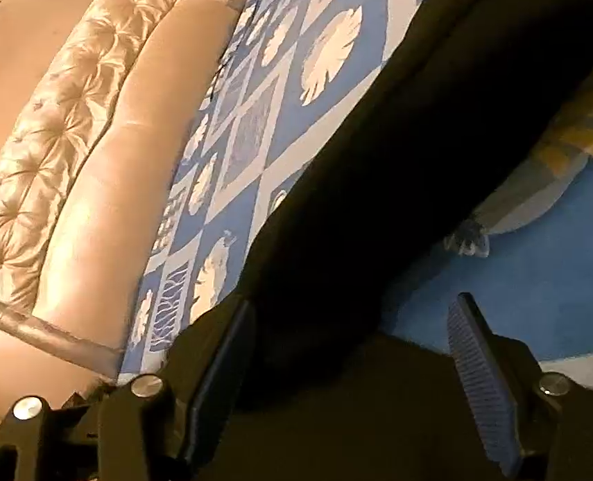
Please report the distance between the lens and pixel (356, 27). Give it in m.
0.415 meters
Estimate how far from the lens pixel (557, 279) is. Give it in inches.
5.5 inches
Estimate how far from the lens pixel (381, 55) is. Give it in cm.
34.0 centimeters
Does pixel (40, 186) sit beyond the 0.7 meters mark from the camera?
yes
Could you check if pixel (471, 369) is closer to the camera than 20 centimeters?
yes
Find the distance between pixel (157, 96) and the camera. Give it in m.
1.197 meters
